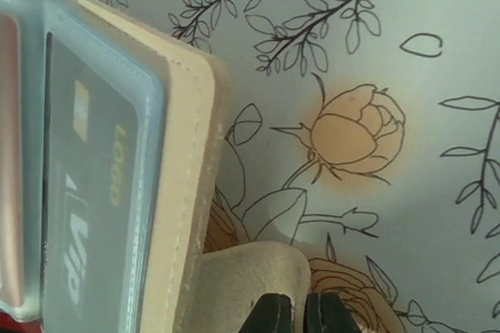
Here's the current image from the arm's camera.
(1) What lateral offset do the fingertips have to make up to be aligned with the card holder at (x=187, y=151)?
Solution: 0.7 inches to the left
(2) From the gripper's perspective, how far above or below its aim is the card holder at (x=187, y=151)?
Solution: 1.5 inches up
